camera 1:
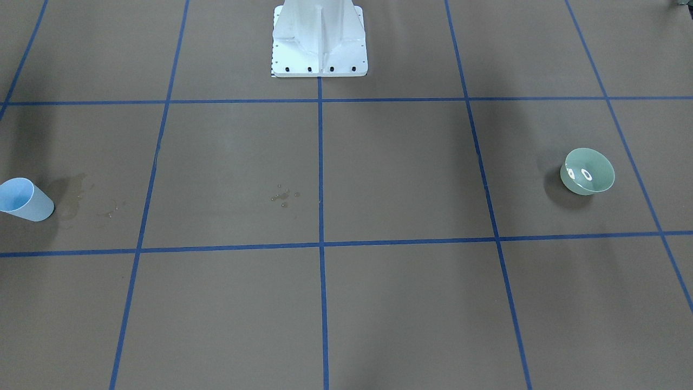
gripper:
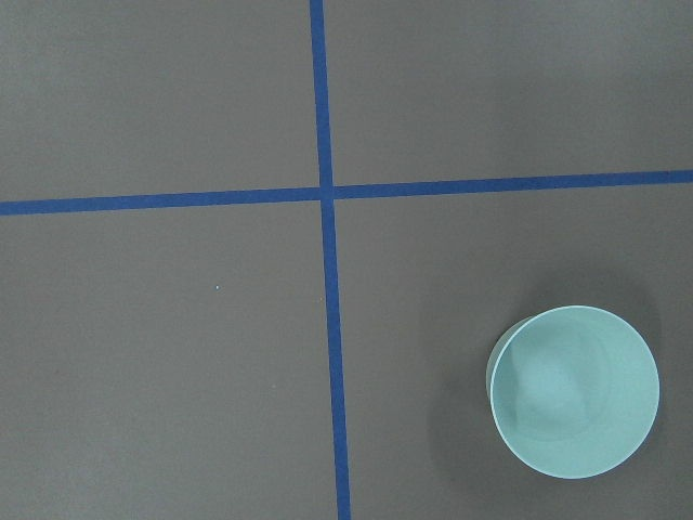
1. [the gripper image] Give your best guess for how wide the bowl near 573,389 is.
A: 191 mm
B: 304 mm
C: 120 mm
C
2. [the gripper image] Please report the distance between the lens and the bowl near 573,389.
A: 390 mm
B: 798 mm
A
